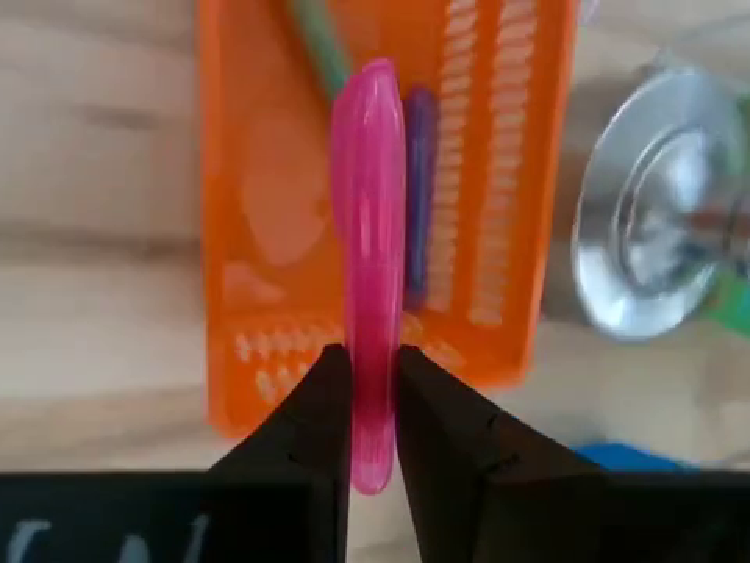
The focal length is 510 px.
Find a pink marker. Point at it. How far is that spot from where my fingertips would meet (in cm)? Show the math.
Where the fingertips would meet: pixel (375, 375), depth ≈ 11.0 cm
Pink marker: pixel (367, 124), depth ≈ 9.6 cm
Forward = object depth - fingertip depth = 9.6 - 11.0 = -1.4 cm
Right of the fingertips ≈ -0.3 cm
Down from the fingertips ≈ -5.0 cm
Straight-line distance = sqrt(forward^2 + right^2 + down^2) = sqrt((-1.4)^2 + (-0.3)^2 + (-5.0)^2) = 5.2 cm
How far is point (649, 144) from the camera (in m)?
0.213
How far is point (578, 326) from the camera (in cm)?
27.2
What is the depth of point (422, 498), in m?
0.082
